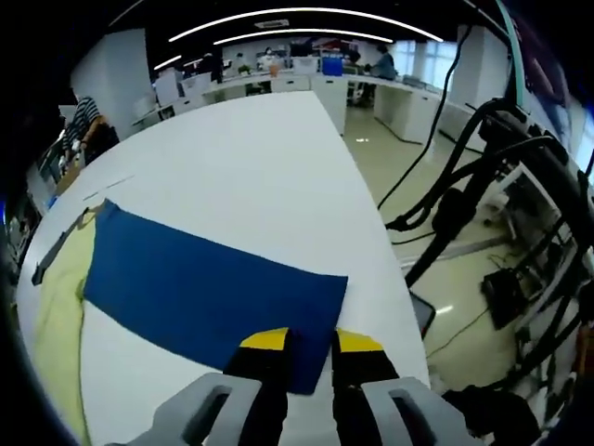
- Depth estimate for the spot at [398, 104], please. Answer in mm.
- 1869 millimeters
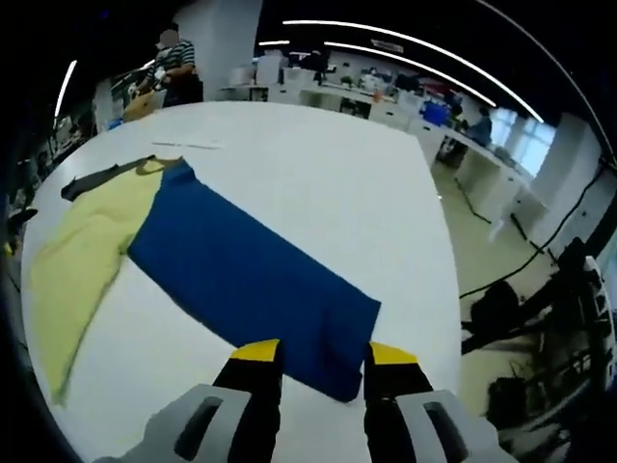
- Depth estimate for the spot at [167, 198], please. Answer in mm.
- 221 millimeters
